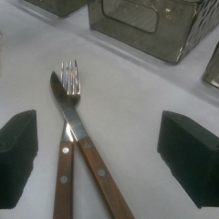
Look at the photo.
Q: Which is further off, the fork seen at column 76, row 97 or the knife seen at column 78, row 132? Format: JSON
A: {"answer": "fork"}
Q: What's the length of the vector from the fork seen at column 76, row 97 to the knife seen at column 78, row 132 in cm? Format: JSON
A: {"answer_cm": 5.1}
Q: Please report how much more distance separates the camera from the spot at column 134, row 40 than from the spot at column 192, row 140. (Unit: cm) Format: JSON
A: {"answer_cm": 19.0}
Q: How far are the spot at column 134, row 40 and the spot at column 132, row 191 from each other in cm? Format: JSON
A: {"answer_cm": 19.0}
